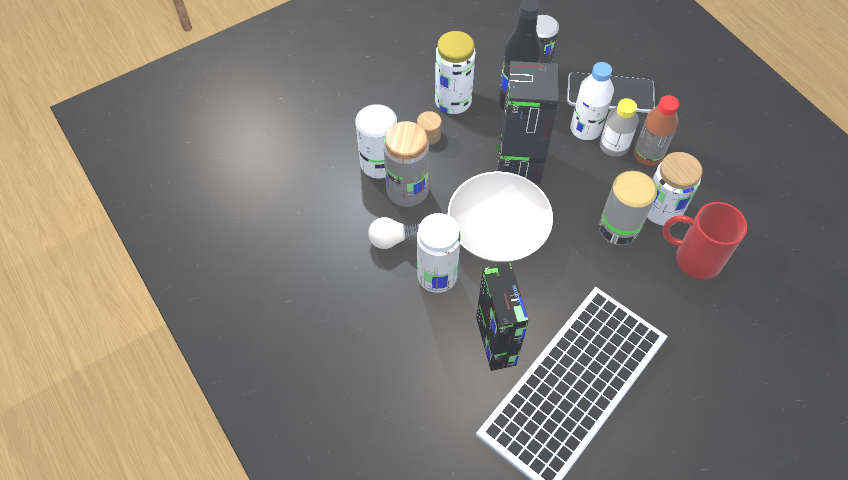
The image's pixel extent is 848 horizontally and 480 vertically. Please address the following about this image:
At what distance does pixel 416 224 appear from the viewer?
1284 millimetres

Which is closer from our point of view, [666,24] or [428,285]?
[428,285]

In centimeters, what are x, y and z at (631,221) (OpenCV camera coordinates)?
(31.7, -2.8, 123.5)

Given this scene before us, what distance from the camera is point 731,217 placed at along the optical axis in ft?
4.01

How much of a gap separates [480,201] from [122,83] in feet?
2.28

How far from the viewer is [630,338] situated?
1.20m

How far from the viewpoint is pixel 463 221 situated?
1.31 meters

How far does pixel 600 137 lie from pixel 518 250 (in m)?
0.28

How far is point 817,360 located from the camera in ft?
3.95

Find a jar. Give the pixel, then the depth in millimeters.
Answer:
(454, 72), 1335 millimeters

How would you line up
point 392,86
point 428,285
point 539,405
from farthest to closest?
point 392,86, point 428,285, point 539,405

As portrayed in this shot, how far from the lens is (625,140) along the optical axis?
1352 millimetres

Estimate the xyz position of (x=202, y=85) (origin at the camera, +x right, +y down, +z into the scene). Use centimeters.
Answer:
(-40.3, -28.1, 146.9)

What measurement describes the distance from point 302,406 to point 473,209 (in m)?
0.42

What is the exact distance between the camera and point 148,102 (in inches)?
57.04

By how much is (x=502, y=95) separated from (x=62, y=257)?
4.284ft

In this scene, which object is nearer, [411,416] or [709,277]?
[411,416]

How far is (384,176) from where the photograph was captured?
135.9cm
